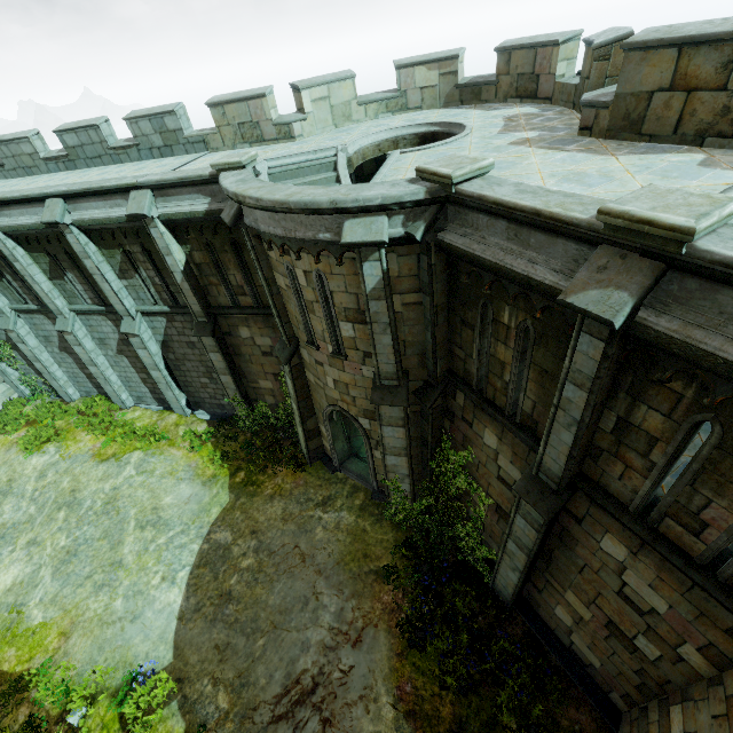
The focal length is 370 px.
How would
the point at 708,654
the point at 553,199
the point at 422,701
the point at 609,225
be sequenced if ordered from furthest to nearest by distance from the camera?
the point at 422,701 → the point at 708,654 → the point at 553,199 → the point at 609,225

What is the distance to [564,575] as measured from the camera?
830 cm

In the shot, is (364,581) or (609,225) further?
(364,581)

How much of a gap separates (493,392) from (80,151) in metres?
18.2

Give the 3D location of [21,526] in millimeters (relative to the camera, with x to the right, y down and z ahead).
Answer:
(-13743, 6359, 14586)

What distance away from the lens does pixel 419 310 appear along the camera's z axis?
830cm

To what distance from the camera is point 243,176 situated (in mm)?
9039

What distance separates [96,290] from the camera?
14.8m

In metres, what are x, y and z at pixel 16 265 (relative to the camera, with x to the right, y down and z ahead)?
(-13.66, -3.96, 14.30)

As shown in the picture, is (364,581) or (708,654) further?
(364,581)

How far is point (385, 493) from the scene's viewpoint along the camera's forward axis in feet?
39.4

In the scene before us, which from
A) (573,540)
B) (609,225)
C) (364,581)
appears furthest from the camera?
(364,581)

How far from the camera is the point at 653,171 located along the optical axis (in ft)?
18.4

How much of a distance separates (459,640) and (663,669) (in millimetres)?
4612

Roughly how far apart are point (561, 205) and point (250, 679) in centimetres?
1306

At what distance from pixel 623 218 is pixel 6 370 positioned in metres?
27.4

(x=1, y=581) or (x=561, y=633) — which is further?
(x=1, y=581)

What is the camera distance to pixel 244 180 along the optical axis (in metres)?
8.74

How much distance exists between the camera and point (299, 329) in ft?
35.4

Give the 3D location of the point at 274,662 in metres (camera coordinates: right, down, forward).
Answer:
(-2.55, 8.19, 10.14)

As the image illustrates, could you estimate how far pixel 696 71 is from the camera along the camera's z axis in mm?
5719

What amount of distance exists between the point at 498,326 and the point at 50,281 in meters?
17.7

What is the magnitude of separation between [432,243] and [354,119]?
932 cm
